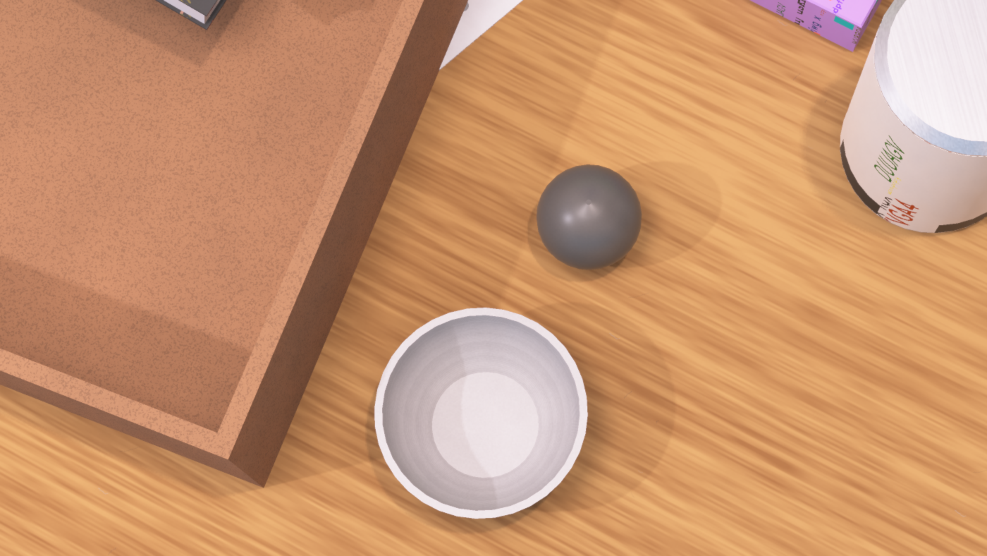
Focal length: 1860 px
The range from the camera to the bowl at pixel (481,413) is 758 millimeters.
The photo places the ball at pixel (589,216) at a depth of 736 millimeters.
Straight-line distance, the bowl at pixel (481,413) to the ball at pixel (589,216): 92 millimeters.
